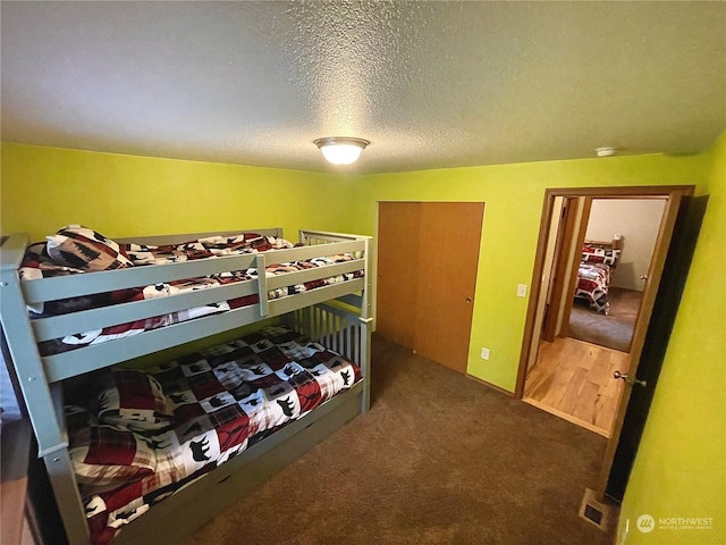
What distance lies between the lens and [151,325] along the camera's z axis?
1366 millimetres

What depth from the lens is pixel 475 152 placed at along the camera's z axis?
6.63ft

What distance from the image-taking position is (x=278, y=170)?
118 inches

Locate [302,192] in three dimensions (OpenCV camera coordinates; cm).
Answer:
(-67, -88, 325)

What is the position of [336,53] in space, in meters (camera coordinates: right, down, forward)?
(-0.06, -0.51, 0.68)

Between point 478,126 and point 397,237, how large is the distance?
7.33 feet

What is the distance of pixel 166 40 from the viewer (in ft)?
2.00

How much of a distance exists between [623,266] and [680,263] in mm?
5771

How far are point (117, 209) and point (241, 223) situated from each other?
91cm

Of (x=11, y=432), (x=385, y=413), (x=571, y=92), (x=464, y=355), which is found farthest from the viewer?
(x=464, y=355)

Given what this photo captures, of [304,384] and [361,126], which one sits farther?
[304,384]

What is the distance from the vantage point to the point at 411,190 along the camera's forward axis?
3.25 metres

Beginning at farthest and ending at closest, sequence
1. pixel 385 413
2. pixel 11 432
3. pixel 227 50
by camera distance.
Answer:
pixel 385 413 → pixel 11 432 → pixel 227 50

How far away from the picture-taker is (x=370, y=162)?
2.57m

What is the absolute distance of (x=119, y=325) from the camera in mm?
1271

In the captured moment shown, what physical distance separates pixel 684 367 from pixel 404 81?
4.87 ft

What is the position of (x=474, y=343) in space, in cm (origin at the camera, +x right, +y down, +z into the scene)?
(116, 73, 304)

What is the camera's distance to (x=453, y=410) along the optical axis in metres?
2.66

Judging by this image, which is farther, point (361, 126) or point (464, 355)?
point (464, 355)

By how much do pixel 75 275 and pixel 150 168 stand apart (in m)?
1.47

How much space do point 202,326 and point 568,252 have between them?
4.10m

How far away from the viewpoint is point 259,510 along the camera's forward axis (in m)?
1.78
